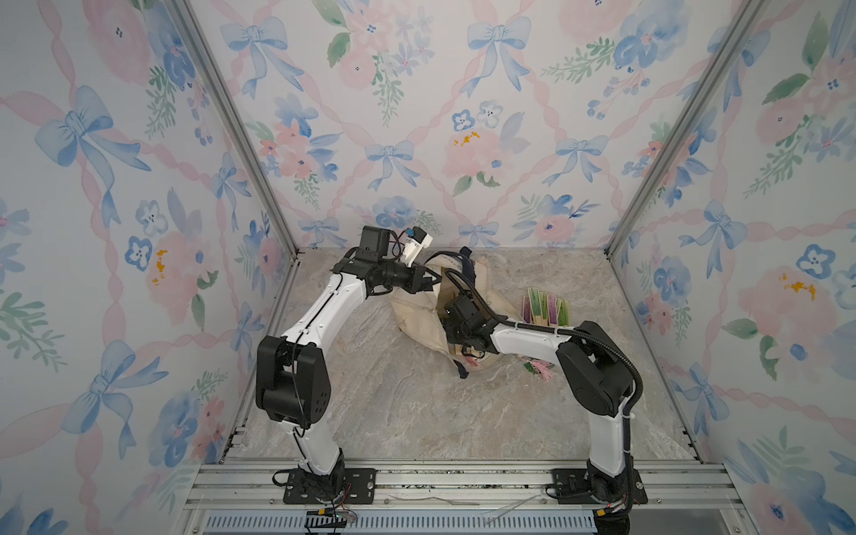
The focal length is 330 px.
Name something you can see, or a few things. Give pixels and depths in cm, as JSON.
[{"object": "aluminium base rail frame", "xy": [414, 497], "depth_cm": 75.1}]
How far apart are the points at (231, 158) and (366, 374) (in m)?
0.702
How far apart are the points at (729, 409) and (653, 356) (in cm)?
25.7
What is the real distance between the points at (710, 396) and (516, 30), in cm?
99.5
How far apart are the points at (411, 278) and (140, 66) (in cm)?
64.5
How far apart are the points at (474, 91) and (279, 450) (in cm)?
102.5
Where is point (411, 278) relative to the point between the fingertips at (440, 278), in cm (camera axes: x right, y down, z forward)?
-6.7, 0.2, -8.3
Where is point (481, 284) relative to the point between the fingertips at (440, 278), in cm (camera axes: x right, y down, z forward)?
11.2, 1.4, 7.5
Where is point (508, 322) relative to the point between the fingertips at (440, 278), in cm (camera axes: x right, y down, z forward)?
13.7, 9.3, -13.5
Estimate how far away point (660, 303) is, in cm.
101.6
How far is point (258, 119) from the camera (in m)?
0.904
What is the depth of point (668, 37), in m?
0.765
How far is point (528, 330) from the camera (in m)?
0.635
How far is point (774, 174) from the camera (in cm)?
67.3
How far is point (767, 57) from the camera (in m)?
0.707
